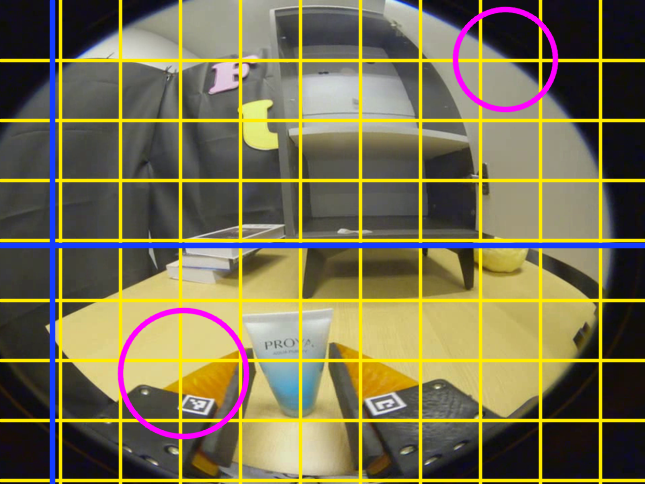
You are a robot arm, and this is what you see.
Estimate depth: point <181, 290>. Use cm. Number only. 20.5
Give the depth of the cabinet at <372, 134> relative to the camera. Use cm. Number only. 14.6
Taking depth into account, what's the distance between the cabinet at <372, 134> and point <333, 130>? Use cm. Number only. 3.2
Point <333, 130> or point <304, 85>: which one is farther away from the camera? point <304, 85>
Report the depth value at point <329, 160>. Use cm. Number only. 25.2
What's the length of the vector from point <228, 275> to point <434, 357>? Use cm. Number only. 24.4
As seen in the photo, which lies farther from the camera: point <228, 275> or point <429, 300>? point <228, 275>
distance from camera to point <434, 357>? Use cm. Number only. 11.2
